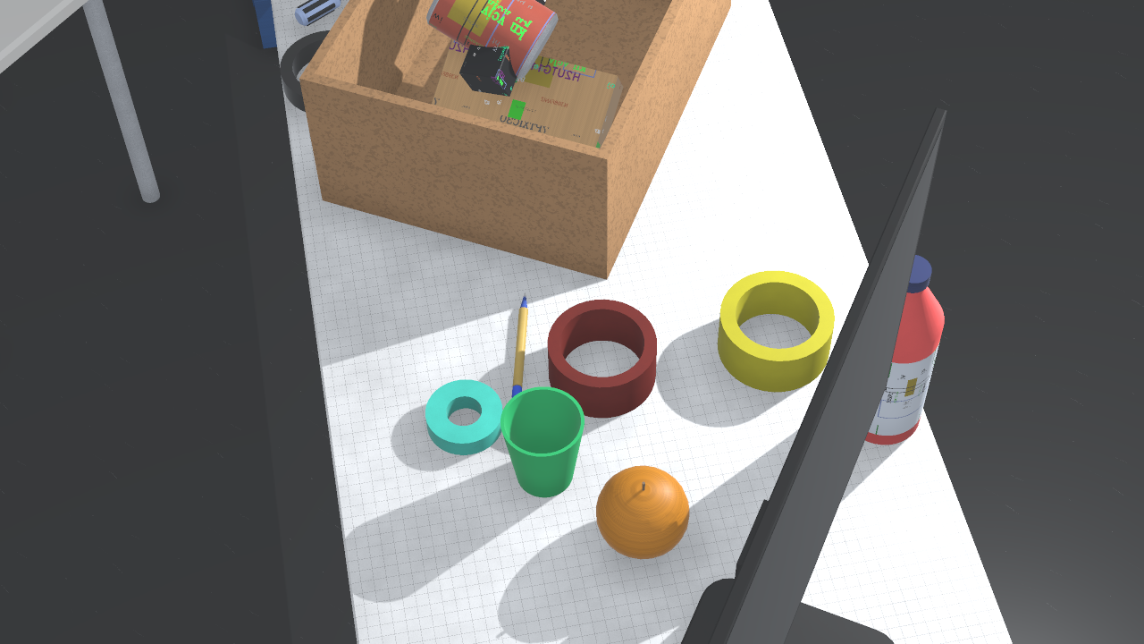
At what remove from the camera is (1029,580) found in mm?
2377

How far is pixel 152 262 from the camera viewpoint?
2.728 metres

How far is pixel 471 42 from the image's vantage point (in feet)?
5.654

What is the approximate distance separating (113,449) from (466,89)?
1.000 m

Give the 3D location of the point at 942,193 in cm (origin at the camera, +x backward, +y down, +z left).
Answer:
(-279.0, -20.0, -57.8)

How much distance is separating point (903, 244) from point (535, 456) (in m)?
0.407

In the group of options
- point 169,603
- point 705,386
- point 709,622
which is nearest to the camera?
point 709,622

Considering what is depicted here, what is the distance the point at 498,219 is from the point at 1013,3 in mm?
1641

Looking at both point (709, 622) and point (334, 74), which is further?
point (334, 74)

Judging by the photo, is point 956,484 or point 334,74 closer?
point 334,74

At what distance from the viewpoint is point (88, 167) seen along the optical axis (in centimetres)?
284.7

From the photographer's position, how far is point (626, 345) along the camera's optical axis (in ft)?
5.445

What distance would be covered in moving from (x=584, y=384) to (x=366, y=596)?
264 millimetres

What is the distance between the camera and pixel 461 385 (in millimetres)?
1615

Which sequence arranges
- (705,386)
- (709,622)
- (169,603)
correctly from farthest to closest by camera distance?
(169,603)
(705,386)
(709,622)

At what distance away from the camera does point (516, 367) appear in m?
1.640

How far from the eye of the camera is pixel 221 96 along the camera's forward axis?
293.9cm

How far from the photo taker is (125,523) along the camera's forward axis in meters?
2.449

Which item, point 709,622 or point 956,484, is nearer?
point 709,622

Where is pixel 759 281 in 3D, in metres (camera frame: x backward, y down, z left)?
(-1.646, -0.037, -0.172)

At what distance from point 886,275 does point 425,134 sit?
0.589 metres

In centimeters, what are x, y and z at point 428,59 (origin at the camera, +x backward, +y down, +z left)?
(-189.0, -27.7, 15.2)

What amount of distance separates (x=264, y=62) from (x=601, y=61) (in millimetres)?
1238
